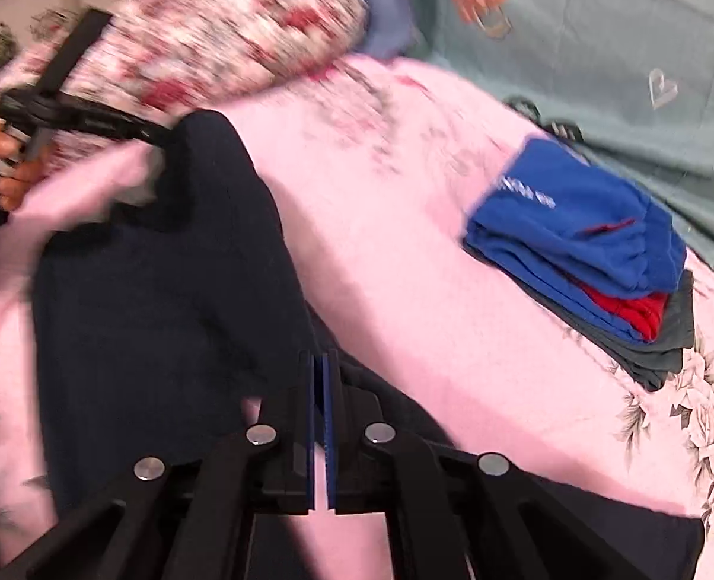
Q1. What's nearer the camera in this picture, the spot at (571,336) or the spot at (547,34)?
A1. The spot at (571,336), by the look of it.

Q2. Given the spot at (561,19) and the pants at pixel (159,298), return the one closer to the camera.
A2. The pants at pixel (159,298), by the look of it.

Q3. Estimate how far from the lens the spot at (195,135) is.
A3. I'd estimate 27 cm.

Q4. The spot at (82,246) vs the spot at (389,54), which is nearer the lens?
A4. Going with the spot at (82,246).

